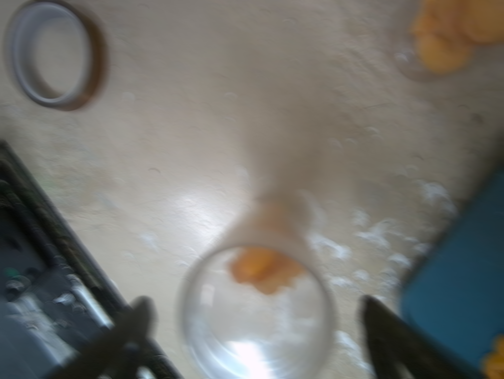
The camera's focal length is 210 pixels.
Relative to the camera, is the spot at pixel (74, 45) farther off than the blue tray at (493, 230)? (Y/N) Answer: Y
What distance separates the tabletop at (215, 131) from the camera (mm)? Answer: Looks like 202mm.
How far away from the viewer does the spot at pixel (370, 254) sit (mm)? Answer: The depth is 194mm.
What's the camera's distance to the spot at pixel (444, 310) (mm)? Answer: Estimated at 188mm.
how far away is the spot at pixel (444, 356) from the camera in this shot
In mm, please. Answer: I'd say 192mm.
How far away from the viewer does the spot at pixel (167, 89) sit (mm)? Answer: Its depth is about 203mm.
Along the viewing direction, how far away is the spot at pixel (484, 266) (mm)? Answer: About 179mm.
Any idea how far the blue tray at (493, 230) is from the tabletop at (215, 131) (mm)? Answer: 253mm or so.
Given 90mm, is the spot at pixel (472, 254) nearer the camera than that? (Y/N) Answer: N
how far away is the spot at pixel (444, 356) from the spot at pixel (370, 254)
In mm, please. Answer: Best guess: 110mm.
